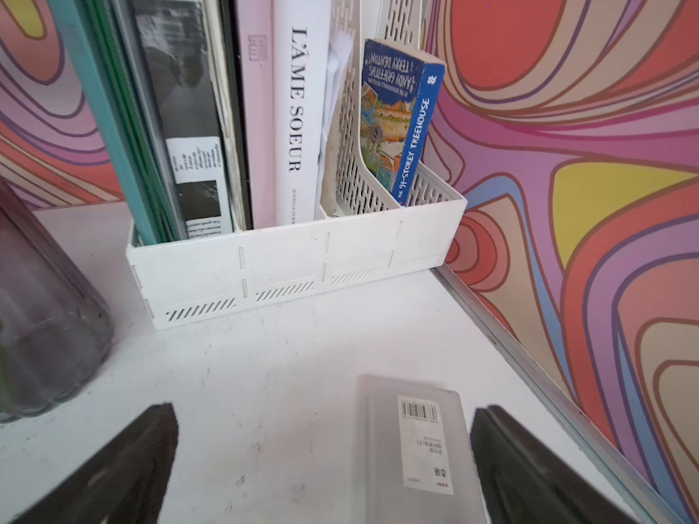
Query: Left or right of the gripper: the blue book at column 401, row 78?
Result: Right.
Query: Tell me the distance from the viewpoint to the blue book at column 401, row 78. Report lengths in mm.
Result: Roughly 328 millimetres.
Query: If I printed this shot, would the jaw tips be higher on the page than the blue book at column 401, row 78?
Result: No.
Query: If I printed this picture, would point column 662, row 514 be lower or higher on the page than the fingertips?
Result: Lower.
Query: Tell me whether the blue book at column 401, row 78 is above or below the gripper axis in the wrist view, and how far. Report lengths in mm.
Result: Up: 93 millimetres.
